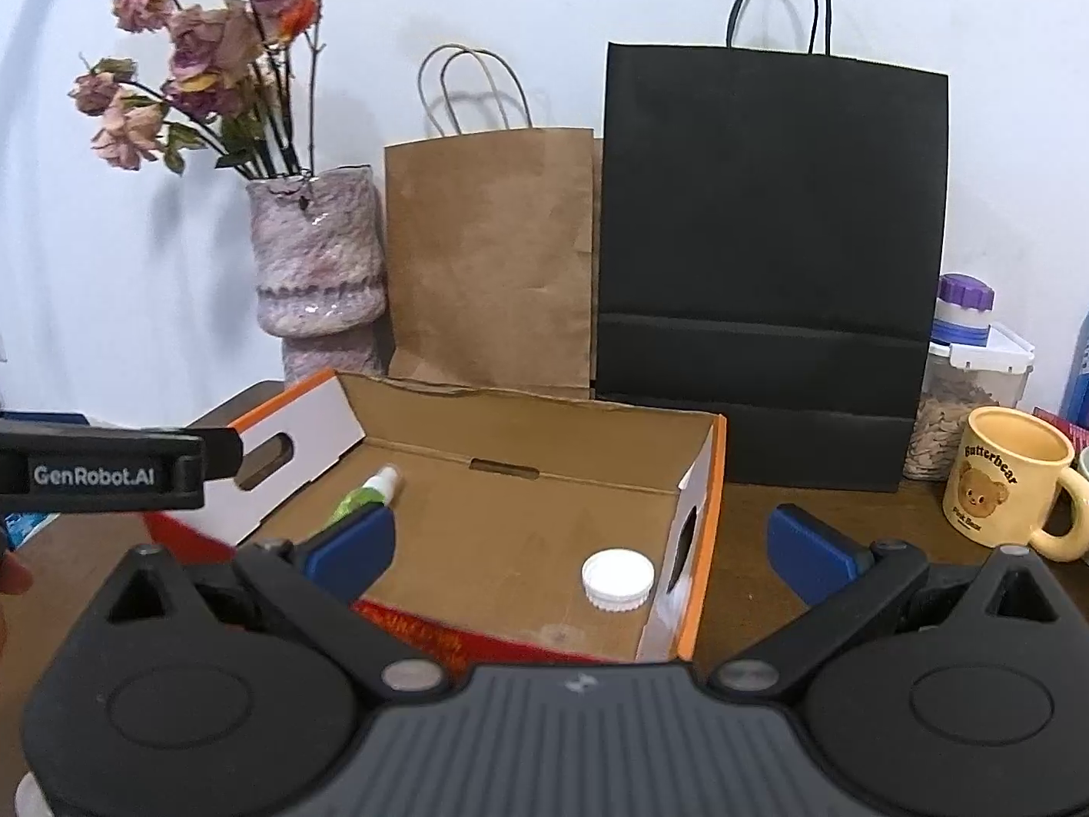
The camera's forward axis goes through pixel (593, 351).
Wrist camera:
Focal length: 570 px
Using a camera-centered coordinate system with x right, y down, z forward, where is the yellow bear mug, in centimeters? (30.4, 7.8, 31.2)
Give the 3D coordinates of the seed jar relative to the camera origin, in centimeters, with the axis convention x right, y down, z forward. (30.7, 1.2, 38.5)
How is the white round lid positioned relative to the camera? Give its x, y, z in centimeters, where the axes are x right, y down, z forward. (1.9, 11.9, 31.4)
